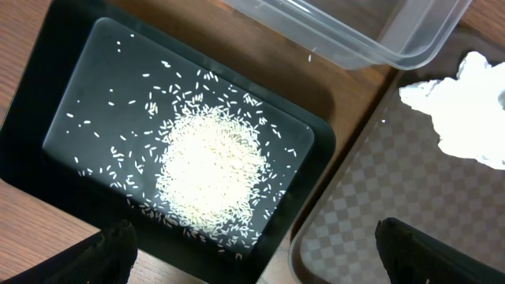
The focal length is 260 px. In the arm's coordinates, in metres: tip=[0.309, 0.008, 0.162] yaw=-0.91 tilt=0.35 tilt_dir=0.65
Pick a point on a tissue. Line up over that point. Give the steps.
Tissue: pixel (461, 102)
Where the gripper would land: (252, 157)
Gap right in the picture: about 0.202 m
Gap up in the picture: about 0.058 m
Picture right, in the arm's axes = (cos(yaw), sin(yaw)) = (cos(-0.91), sin(-0.91)) = (0.614, -0.790)
Picture up, in the arm's axes = (-sin(yaw), cos(yaw)) = (0.790, 0.614)
Move = gap right * picture right + gap up * picture up = 0.202 * (0.614, -0.790) + 0.058 * (0.790, 0.614) = (0.170, -0.124) m
New position = tip + move = (0.309, 0.008) + (0.170, -0.124) = (0.479, -0.116) m
Distance to move = sqrt(0.170^2 + (-0.124)^2) = 0.210 m
Lined up before moving (within 0.02 m)? 0.210 >= 0.02, so no
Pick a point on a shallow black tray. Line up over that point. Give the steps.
Shallow black tray: pixel (43, 177)
Where the gripper would land: (252, 157)
Gap right in the picture: about -0.209 m
Gap up in the picture: about -0.023 m
Picture right, in the arm's axes = (cos(yaw), sin(yaw)) = (cos(-0.91), sin(-0.91)) = (0.614, -0.790)
Picture up, in the arm's axes = (-sin(yaw), cos(yaw)) = (0.790, 0.614)
Move = gap right * picture right + gap up * picture up = -0.209 * (0.614, -0.790) + (-0.023) * (0.790, 0.614) = (-0.146, 0.151) m
New position = tip + move = (0.309, 0.008) + (-0.146, 0.151) = (0.163, 0.159) m
Distance to move = sqrt((-0.146)^2 + 0.151^2) = 0.210 m
Lined up before moving (within 0.02 m)? 0.210 >= 0.02, so no
